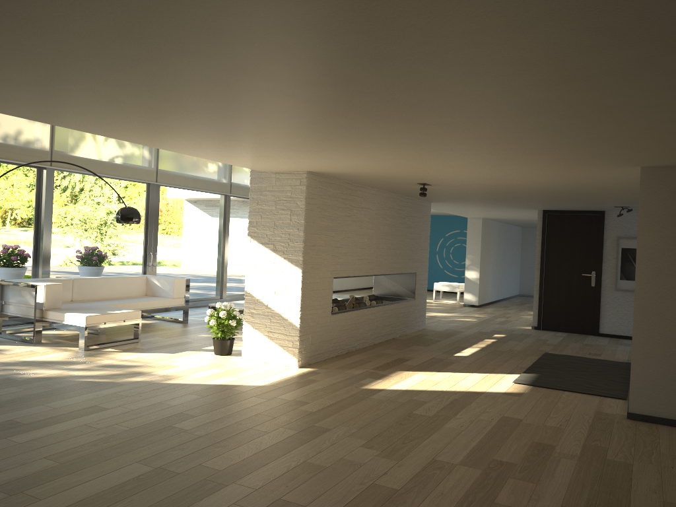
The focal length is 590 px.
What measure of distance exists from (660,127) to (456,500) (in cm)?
223

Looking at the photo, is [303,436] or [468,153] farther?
[468,153]

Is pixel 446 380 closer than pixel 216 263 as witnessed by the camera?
Yes

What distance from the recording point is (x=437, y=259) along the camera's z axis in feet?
54.9

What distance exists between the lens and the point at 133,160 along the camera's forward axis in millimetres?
8980

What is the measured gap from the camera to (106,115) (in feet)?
11.5

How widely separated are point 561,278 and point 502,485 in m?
6.86

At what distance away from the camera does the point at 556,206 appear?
28.3 feet

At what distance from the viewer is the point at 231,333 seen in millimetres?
6288

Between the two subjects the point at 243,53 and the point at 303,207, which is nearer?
the point at 243,53

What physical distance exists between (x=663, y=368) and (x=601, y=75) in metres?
3.02

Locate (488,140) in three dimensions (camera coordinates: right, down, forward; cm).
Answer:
(96, -67, 373)

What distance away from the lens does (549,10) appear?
170 centimetres

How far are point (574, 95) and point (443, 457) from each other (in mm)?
2183

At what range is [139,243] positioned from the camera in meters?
9.24

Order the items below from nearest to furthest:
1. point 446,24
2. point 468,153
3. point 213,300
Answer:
point 446,24, point 468,153, point 213,300

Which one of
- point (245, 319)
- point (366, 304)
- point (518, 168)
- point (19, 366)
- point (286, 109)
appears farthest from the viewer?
point (366, 304)

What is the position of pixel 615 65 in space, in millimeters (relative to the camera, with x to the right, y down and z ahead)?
(1018, -664, 2147)

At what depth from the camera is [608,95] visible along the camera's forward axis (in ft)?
8.39

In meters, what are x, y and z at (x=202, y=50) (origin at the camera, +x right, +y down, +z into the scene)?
(-0.51, -0.74, 2.20)

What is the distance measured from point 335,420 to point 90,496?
178cm

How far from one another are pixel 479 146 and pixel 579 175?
65.6 inches

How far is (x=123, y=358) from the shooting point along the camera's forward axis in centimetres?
588
